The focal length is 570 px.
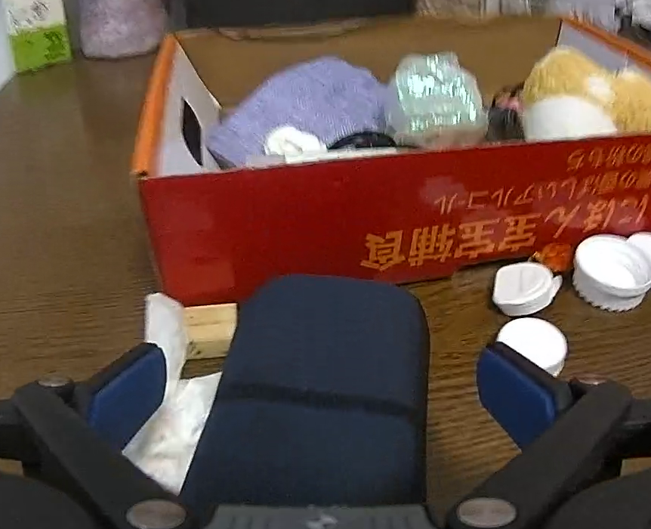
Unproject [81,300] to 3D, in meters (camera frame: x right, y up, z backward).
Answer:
(-0.121, -0.020, -0.263)

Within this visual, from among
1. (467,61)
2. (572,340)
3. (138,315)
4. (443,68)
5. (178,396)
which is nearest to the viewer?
(178,396)

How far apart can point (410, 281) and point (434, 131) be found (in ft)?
0.379

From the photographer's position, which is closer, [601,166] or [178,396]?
[178,396]

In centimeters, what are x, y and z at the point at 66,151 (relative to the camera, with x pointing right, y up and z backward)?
(-20.1, 8.4, -40.0)

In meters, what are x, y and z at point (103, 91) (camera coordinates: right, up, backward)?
(-0.220, 0.167, -0.508)

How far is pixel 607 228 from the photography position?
26.7 cm

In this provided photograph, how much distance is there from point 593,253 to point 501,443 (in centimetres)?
11.1

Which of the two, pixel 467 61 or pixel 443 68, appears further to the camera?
pixel 467 61

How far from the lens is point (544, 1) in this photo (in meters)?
0.614

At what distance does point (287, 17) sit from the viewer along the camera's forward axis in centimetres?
59.9

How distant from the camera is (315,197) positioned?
217 millimetres

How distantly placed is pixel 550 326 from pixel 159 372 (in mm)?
161

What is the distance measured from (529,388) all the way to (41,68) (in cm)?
66.5

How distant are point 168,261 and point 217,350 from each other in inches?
1.62

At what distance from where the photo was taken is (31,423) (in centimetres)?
8.1

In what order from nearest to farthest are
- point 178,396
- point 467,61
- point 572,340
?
point 178,396 < point 572,340 < point 467,61

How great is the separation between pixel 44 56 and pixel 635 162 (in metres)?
0.634

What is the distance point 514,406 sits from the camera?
127mm

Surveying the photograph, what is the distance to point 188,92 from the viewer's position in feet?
1.137

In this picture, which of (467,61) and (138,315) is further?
(467,61)

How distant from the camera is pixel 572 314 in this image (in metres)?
0.245

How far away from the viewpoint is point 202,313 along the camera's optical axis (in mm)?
234
